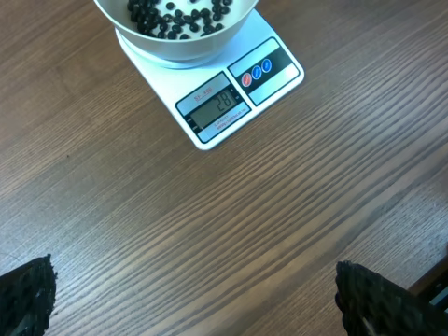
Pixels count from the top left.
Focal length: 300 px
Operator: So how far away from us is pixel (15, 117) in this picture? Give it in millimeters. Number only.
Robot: 331
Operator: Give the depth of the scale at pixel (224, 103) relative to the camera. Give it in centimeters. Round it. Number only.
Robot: 33
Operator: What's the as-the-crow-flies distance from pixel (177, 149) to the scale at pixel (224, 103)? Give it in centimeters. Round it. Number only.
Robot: 7
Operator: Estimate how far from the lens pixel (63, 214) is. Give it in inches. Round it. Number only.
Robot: 12
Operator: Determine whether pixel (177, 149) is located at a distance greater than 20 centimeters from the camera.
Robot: yes
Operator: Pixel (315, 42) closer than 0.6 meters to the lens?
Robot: yes
